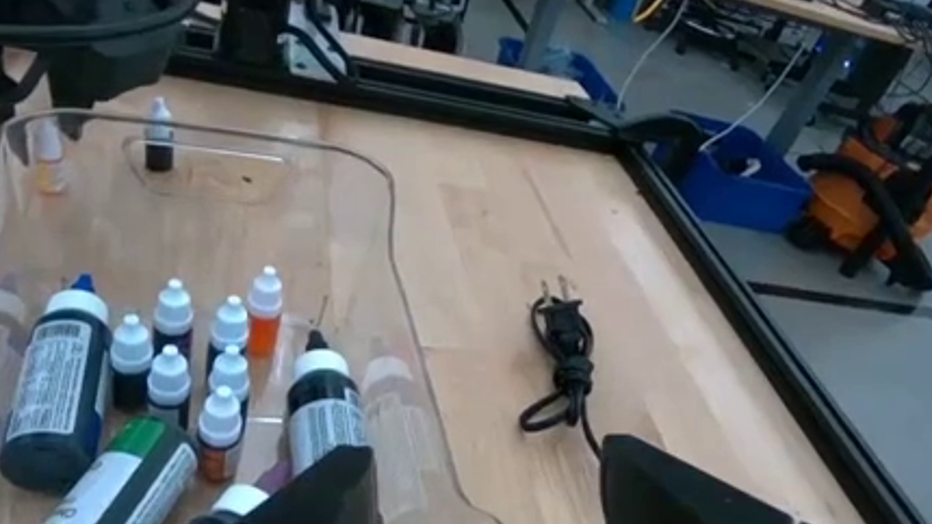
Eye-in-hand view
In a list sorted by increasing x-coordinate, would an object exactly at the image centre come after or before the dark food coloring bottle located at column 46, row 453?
after
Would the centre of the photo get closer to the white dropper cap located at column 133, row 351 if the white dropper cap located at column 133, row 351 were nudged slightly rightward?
yes
